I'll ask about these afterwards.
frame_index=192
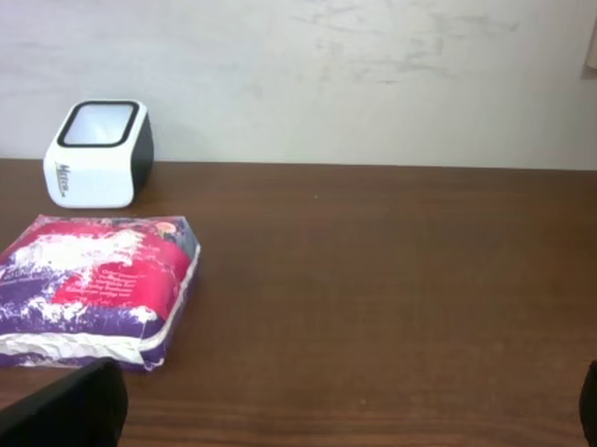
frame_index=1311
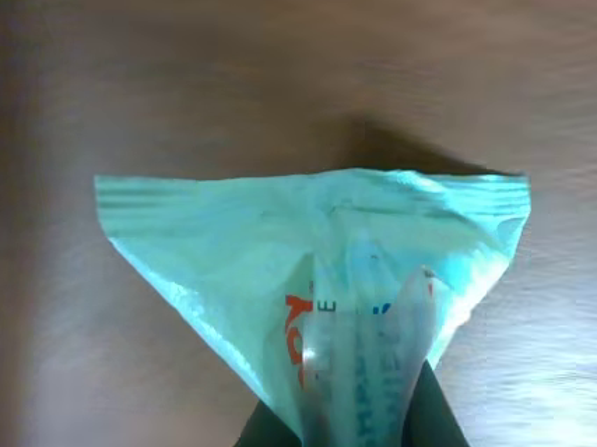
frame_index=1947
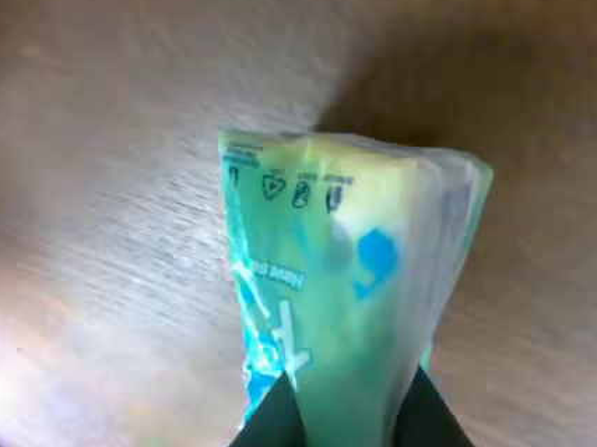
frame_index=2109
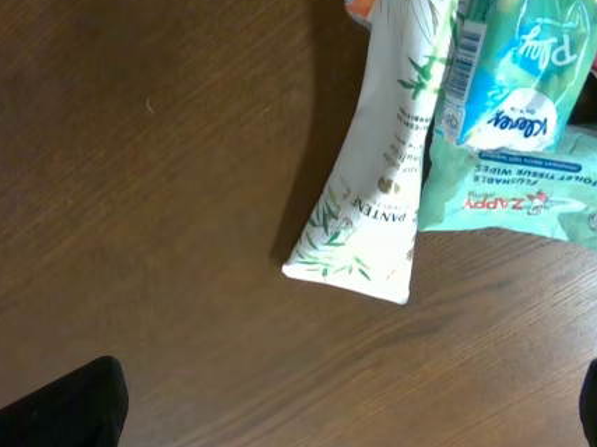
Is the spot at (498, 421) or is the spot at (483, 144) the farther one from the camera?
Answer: the spot at (498, 421)
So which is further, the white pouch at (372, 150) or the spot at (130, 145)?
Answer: the spot at (130, 145)
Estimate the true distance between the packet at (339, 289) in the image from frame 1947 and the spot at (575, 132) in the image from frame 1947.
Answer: 5.3 centimeters
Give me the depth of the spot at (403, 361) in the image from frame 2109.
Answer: 28.6 centimeters
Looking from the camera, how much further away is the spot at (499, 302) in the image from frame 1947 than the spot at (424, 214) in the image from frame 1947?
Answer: 3.8 centimeters
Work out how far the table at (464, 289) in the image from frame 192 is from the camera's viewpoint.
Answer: 37.9 centimeters
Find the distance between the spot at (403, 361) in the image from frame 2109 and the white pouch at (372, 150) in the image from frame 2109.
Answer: 14.3 centimeters
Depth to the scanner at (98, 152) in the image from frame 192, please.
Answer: 49.9 centimeters
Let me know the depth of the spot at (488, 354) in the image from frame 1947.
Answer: 11.1 centimeters
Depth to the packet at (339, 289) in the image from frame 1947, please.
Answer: 6.8 centimeters
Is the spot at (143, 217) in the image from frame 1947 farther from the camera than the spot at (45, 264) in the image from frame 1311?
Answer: yes
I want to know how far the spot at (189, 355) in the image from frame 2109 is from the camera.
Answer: 30.8 centimeters
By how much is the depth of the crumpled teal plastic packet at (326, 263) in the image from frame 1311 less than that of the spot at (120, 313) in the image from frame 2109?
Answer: 22.6 centimeters
